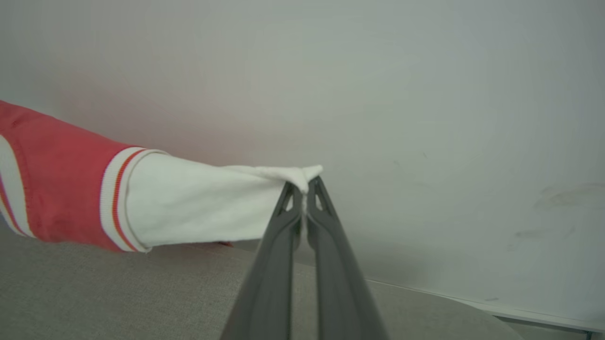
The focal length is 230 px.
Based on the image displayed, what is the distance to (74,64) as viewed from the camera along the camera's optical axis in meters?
0.267

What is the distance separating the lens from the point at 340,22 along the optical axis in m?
0.213

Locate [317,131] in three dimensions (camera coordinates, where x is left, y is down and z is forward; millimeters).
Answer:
(-21, -46, 294)

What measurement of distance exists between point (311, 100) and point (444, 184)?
0.748ft

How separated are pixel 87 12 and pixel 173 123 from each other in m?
0.141

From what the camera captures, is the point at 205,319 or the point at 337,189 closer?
the point at 205,319

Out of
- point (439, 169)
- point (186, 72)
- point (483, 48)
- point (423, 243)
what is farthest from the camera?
point (423, 243)

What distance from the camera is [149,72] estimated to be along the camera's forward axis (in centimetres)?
26.4

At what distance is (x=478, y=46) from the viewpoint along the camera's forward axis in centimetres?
21.3

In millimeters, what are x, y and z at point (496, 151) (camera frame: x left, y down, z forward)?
(-247, -20, 284)

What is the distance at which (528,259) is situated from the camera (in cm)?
42.4

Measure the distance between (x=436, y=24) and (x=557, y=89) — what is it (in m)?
0.155

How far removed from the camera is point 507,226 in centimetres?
37.2

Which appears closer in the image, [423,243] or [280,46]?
[280,46]

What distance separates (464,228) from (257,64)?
414mm

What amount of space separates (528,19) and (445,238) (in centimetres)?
34.2

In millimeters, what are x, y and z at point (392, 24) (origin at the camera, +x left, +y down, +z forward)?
(-84, -133, 210)

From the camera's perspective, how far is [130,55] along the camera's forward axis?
0.831 ft

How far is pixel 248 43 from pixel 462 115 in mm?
248

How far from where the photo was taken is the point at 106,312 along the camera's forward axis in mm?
207

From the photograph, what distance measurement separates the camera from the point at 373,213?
0.385 metres

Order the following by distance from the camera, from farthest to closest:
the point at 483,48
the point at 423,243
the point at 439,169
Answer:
the point at 423,243, the point at 439,169, the point at 483,48
